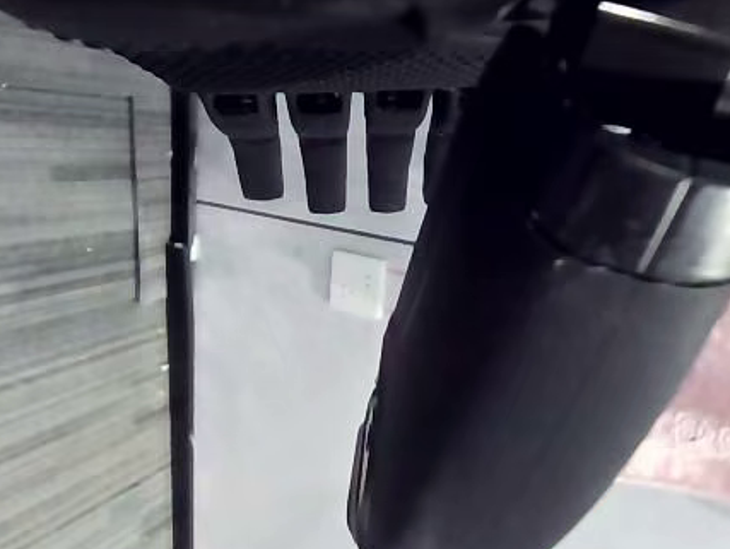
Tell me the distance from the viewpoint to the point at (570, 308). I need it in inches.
Approximately 1.9 inches.
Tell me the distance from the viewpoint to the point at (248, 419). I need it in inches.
Approximately 37.1 inches.
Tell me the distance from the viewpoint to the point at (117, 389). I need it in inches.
Approximately 34.9 inches.
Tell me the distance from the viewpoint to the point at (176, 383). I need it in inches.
Approximately 38.2 inches.
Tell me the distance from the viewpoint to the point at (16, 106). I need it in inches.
Approximately 26.3 inches.
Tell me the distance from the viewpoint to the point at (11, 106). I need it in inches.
Approximately 26.1 inches.
